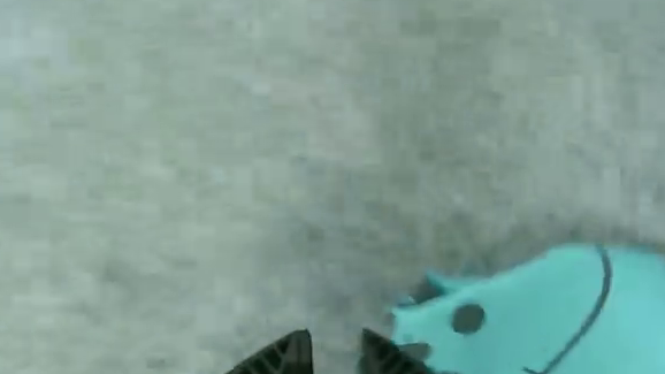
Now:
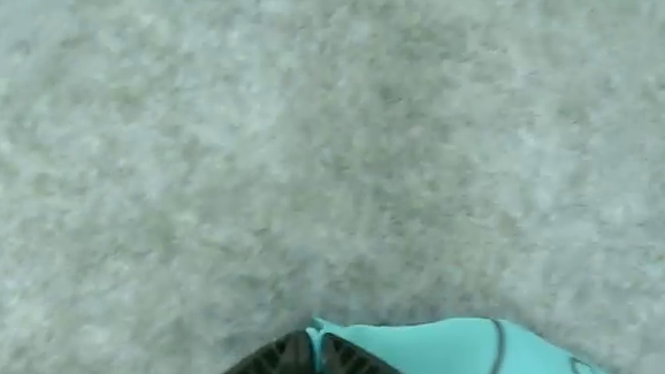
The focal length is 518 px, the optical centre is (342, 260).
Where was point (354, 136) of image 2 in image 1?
[430, 119]
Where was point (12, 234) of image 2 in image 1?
[223, 254]
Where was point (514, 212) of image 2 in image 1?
[579, 139]
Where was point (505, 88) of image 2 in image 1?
[544, 41]
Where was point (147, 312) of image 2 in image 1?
[319, 285]
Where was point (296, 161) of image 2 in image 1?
[392, 152]
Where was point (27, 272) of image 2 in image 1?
[238, 276]
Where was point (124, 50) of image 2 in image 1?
[257, 111]
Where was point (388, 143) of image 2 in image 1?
[458, 116]
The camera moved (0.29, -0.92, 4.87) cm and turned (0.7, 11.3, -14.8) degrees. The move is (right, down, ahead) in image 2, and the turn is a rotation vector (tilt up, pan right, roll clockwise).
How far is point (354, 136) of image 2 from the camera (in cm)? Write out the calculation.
Match in image 1: (430, 119)
Lens distortion: small
Without the rotation = (430, 119) rotated by (-0.7, -11.3, 14.8) degrees = (359, 142)
Disparity in y = 142 − 136 = 6 px, too small to triangulate
Depth by eye ≈ 15.6 cm
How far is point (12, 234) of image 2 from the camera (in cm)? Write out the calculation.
Match in image 1: (223, 254)
Lens distortion: small
Without the rotation = (223, 254) rotated by (-0.7, -11.3, 14.8) degrees = (115, 214)
Disparity in x = 115 − 12 = 103 px
Pixels from centre = 115 − 342 = -227 px
Depth = (focal length × move right − pixels from centre × move ahead) ÷ disparity = (518 × 0.29 − (-227) × 4.87) ÷ 103 = (150.22 − (-1105.49)) ÷ 103 = 1255.71 ÷ 103 = 12.2 cm
